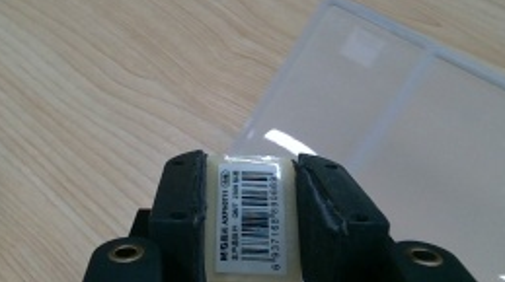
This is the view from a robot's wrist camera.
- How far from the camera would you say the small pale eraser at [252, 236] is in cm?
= 8.8
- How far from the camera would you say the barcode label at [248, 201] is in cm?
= 9.2
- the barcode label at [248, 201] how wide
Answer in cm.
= 1.4
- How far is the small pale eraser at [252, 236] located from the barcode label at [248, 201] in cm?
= 0.8
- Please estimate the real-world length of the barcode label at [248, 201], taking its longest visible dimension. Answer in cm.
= 2.5
